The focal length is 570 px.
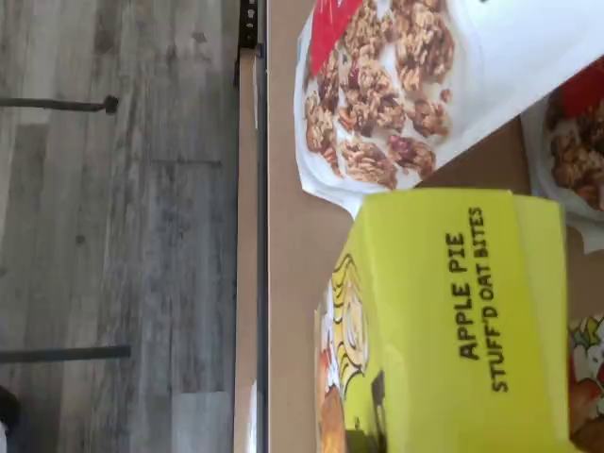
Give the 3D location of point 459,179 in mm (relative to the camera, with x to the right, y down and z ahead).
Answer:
(84, -32, 320)

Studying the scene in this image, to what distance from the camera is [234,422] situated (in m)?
0.883

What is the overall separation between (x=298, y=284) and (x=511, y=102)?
0.148 meters

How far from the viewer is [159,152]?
1074 mm

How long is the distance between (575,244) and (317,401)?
170mm

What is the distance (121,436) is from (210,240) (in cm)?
35.6

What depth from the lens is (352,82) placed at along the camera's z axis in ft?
0.769

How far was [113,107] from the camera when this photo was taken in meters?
1.091

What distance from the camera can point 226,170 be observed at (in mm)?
1084

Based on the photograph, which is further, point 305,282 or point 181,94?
point 181,94

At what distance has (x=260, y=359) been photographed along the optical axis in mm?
303

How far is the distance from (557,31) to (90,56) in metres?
1.129

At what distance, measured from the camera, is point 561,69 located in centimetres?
15.2

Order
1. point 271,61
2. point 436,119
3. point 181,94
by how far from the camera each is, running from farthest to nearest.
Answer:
point 181,94
point 271,61
point 436,119

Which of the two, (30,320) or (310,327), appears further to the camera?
(30,320)

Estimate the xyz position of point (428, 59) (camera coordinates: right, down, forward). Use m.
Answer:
(0.040, -0.060, 0.194)

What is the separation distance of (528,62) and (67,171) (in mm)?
1010

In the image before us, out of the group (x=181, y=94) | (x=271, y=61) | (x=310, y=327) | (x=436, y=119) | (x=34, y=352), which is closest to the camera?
(x=436, y=119)

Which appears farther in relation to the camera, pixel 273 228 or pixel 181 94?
pixel 181 94

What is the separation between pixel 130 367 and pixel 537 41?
90.7 centimetres

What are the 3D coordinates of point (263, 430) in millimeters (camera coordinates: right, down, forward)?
(-22, 93, 275)

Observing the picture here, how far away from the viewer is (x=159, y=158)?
107.1cm

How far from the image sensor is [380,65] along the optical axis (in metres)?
0.215
